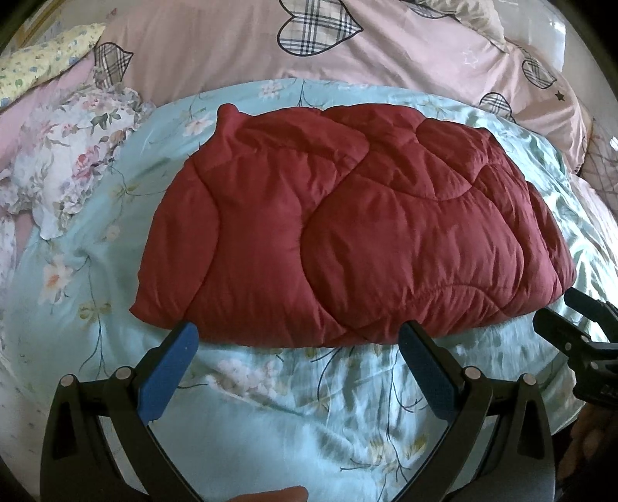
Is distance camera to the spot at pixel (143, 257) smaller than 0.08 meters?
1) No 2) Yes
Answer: 1) No
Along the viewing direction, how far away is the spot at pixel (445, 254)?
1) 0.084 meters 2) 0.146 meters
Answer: 2) 0.146 meters
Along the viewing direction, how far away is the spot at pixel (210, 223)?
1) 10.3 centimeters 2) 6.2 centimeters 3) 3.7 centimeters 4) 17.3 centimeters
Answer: 4) 17.3 centimeters
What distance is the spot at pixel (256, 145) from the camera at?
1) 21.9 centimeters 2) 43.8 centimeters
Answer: 1) 21.9 centimeters
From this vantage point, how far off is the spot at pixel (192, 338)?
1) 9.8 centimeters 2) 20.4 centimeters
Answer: 1) 9.8 centimeters
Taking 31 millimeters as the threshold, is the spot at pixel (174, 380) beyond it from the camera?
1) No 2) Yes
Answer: 2) Yes
